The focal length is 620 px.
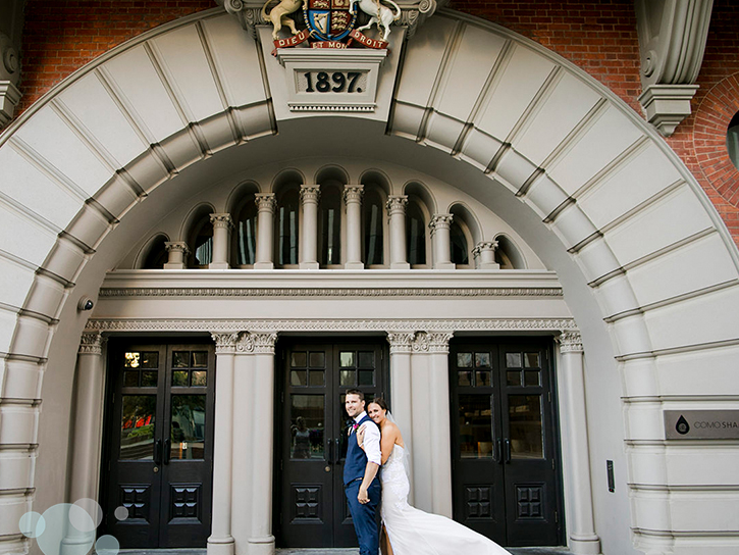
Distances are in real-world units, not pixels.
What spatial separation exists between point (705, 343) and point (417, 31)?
4801 millimetres

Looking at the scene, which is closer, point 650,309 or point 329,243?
point 650,309

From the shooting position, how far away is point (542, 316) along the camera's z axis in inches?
320

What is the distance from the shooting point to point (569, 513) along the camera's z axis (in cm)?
794

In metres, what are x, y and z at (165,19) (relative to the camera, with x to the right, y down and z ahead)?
(-2.48, -3.13, 7.47)

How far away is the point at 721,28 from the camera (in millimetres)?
7817

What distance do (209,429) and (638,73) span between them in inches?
274

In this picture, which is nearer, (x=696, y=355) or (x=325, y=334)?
(x=696, y=355)

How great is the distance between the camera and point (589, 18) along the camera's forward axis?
784 centimetres

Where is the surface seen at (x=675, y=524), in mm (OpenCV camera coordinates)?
(3187, 2583, 6576)

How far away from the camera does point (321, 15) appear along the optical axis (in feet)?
23.2

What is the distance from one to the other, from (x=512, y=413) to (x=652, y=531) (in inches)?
87.2

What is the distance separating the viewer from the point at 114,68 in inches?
285

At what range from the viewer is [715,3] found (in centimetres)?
791

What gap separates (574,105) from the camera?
24.5 feet

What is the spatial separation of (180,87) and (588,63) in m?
4.91

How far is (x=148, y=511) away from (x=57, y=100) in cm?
518

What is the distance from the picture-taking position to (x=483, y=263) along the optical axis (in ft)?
27.2

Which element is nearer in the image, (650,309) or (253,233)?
(650,309)

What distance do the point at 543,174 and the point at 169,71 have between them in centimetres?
458

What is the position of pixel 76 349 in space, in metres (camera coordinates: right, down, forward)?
(-3.64, 0.89, 7.53)
